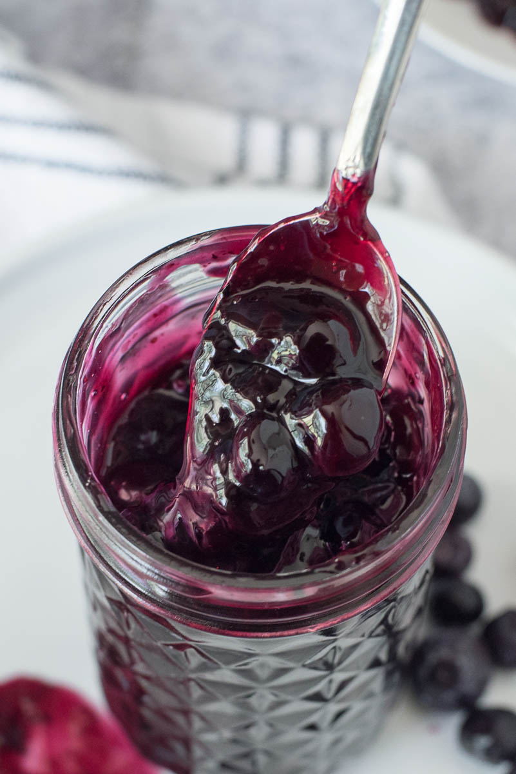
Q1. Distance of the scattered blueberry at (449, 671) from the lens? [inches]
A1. 11.4

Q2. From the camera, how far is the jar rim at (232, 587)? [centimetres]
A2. 21.5

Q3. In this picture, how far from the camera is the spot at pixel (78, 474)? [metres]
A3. 0.224

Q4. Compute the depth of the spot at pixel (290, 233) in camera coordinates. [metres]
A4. 0.247

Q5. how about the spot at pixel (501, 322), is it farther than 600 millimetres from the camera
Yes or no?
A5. no

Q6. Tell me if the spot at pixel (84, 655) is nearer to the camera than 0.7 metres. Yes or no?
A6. yes

